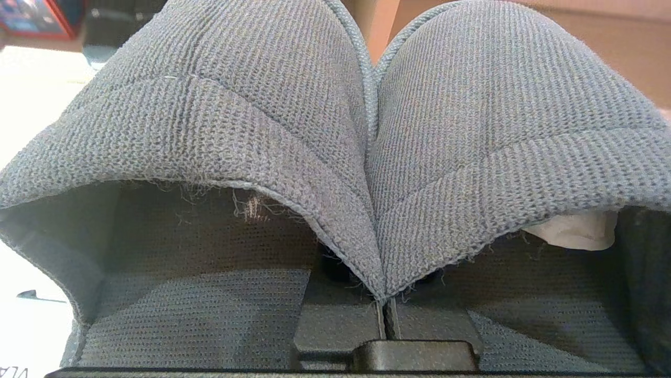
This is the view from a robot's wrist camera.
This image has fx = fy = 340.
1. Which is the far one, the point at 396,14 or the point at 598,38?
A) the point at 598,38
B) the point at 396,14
A) the point at 598,38
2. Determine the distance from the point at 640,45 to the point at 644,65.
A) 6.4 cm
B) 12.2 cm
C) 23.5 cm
A) 6.4 cm
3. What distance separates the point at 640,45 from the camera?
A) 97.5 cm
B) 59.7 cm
A) 97.5 cm
